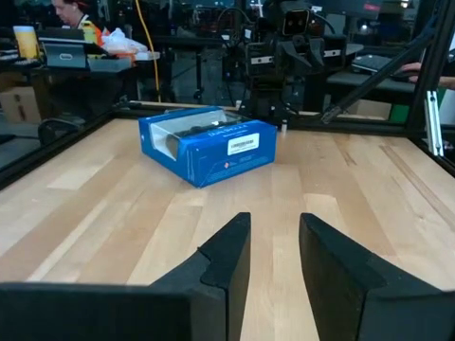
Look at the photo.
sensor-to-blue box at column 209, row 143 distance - 46 centimeters.
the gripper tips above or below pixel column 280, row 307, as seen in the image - Above.
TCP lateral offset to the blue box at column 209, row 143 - Left: 7 centimeters.
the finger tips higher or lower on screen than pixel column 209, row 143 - Lower.
